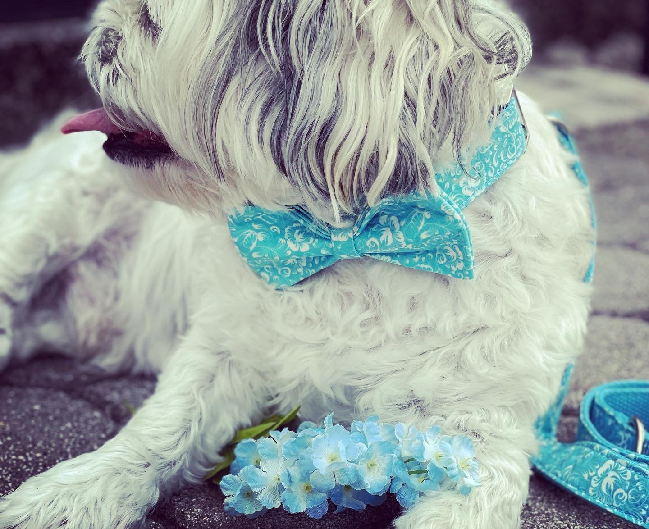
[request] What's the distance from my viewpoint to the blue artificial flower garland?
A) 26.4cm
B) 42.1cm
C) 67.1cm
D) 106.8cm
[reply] B
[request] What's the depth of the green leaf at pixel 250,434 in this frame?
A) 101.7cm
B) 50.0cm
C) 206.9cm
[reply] B
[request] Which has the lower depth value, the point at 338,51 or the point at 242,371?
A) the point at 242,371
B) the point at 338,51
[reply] B
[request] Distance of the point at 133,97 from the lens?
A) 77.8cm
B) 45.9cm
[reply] B
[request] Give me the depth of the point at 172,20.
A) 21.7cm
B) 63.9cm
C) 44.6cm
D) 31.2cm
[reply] C
